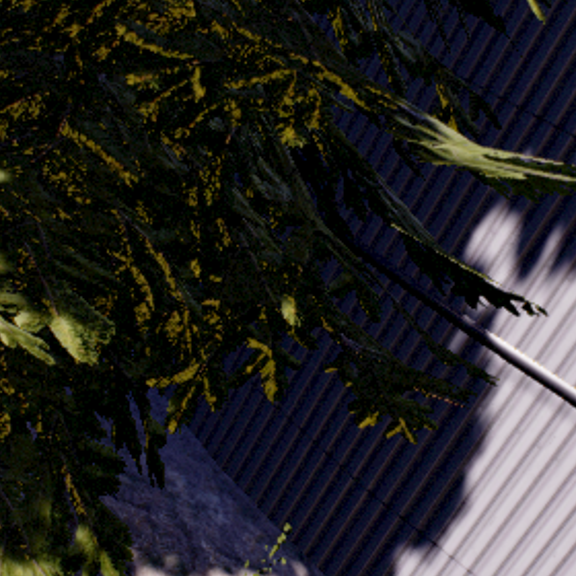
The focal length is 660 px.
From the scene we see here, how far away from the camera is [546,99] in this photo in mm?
5234

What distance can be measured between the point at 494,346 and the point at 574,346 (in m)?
0.64

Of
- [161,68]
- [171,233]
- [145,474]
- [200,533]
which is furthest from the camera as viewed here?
[145,474]

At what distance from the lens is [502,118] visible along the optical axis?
17.8 feet

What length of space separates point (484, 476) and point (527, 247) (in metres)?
1.99

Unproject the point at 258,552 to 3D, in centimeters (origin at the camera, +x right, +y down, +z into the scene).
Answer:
(-25, 246, 607)

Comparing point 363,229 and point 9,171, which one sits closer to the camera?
point 9,171

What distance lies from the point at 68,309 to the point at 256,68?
1699 millimetres

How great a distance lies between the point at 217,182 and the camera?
4132 mm

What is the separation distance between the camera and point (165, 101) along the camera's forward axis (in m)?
3.41

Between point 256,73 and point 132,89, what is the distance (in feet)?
4.75

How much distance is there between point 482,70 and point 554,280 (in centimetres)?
191

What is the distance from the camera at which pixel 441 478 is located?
5650mm

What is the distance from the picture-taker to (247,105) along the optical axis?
3552mm

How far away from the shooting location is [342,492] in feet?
20.1

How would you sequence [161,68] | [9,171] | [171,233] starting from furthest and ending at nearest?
[171,233]
[9,171]
[161,68]

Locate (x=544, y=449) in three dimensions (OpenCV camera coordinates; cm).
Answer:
(215, 135, 523)

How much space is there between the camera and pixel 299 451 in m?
6.44

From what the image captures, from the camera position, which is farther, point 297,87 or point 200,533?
point 200,533

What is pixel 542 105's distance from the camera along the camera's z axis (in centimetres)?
525

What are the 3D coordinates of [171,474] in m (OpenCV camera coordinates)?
(-1.10, 1.83, 6.53)

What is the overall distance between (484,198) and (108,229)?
3.03m

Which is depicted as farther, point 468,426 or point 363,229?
point 363,229
